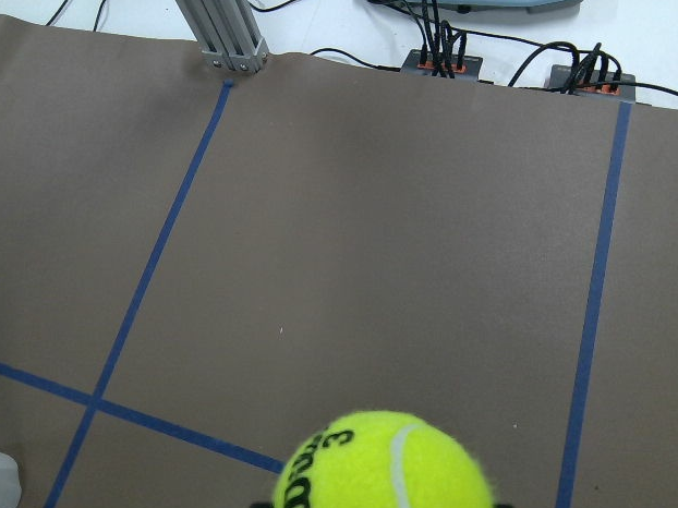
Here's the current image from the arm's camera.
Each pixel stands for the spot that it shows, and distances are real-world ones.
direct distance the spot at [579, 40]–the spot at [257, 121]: 41.6 cm
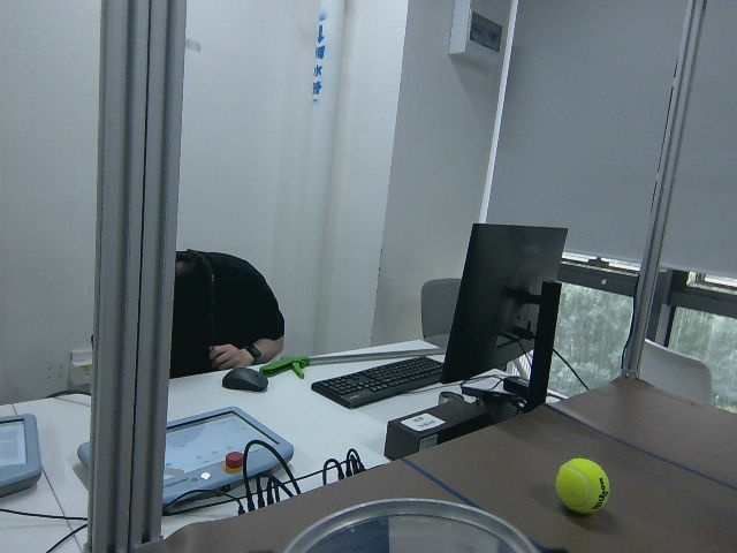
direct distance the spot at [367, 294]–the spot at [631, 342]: 136.4 cm
